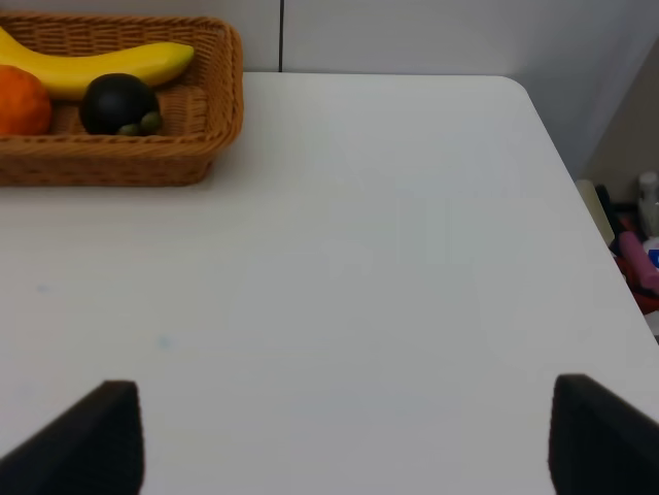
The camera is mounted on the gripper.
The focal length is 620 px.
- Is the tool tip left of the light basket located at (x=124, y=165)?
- no
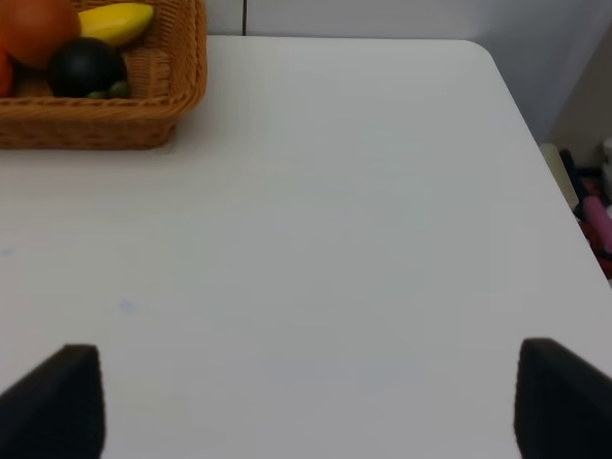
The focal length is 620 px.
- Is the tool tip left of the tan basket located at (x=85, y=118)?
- no
